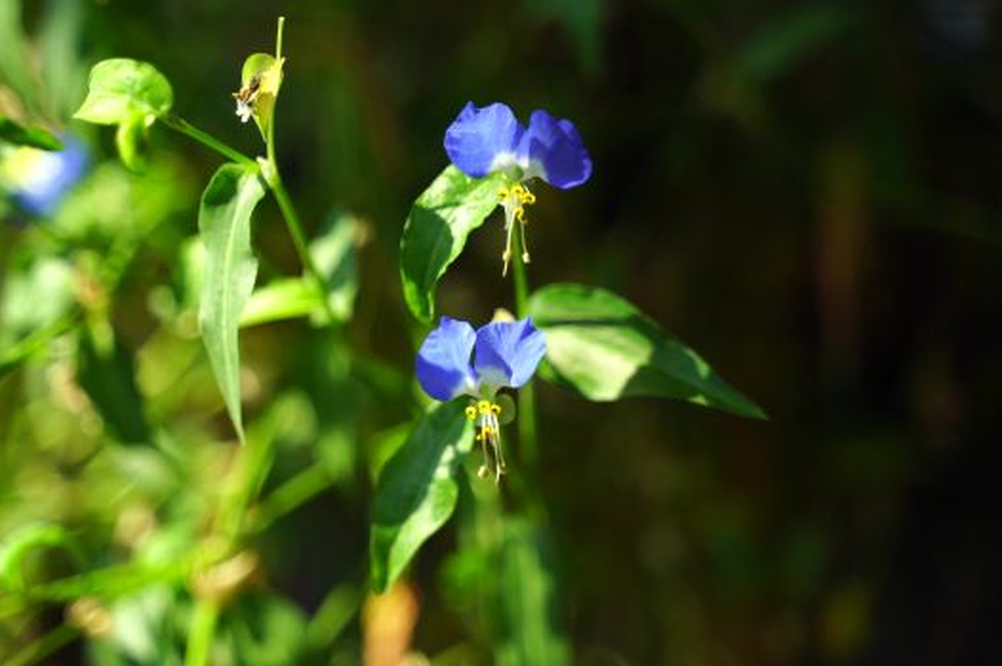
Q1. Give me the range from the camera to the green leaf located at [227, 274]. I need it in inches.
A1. 15.5 in

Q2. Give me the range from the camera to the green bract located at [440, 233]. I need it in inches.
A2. 15.5 in

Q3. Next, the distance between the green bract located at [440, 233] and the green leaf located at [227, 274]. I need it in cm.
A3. 3.8 cm

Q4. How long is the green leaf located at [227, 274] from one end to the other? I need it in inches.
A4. 1.9 in

